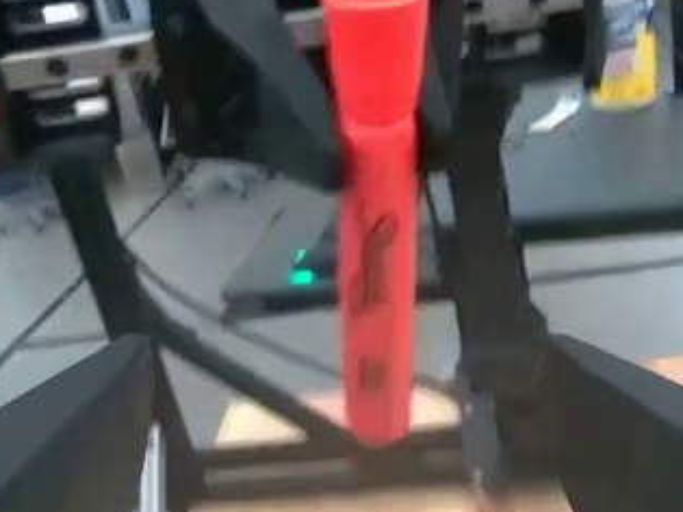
### Q: distance between the spot at column 185, row 272 and the spot at column 243, row 209 (m)?
0.912 m

### is the spot at column 387, row 315 more distant from the lens than the spot at column 46, row 18
Answer yes or no.
no

### Please report the distance between the lens and the spot at column 198, row 181. (in m)
5.274 m

### Tell me whether the spot at column 220, row 22 is closer to the camera than the spot at column 185, row 272. Answer yes or no.
yes

### Between the spot at column 220, row 22 and the spot at column 198, row 181, how far is it (m)?
5.242 m

### Give me the depth of the spot at column 92, row 287. (in m)
0.659 m

### distance the spot at column 92, row 287 and the spot at column 387, row 315
(in m)
0.564 m

### Let me know the depth of the spot at column 243, row 209. (in m)
4.591 m

